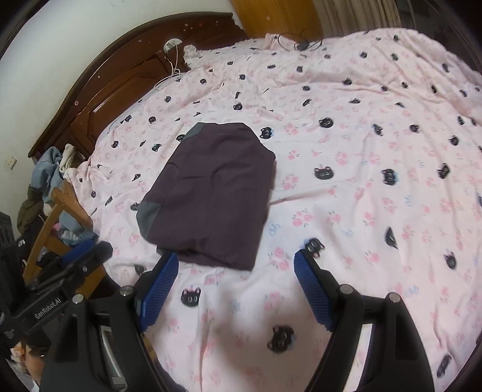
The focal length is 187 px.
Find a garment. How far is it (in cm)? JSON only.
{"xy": [210, 190], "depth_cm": 22.5}
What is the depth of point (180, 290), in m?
0.228
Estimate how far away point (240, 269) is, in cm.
22.0
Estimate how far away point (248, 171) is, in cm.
23.6
